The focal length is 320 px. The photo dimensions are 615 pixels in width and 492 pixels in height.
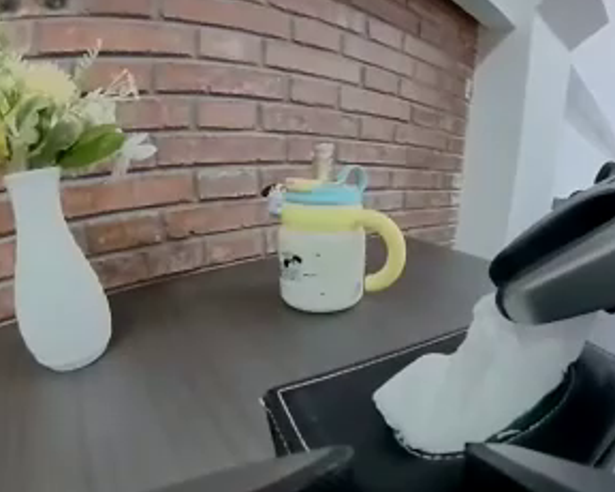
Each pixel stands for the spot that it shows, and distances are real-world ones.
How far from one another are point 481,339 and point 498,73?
1077mm

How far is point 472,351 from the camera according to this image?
123mm

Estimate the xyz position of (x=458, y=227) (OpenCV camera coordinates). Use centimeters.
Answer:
(52.2, -7.6, 105.3)

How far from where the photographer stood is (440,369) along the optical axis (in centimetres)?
12.6

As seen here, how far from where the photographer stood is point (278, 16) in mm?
575

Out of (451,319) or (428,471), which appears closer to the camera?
(428,471)

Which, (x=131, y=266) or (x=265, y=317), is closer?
(x=265, y=317)

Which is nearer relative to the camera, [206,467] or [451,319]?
[206,467]

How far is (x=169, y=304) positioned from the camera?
1.563 ft

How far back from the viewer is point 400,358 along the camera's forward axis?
170 mm

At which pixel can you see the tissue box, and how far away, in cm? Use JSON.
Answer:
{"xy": [340, 398], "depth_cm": 14.2}

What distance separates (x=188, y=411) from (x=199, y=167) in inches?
16.49

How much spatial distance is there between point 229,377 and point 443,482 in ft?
0.851

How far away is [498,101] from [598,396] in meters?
1.039

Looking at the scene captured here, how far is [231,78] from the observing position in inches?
22.25

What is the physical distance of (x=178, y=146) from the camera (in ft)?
1.793

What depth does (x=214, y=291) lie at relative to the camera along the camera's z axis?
20.38 inches

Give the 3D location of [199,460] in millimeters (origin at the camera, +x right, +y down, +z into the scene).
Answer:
(-89, 153, 213)
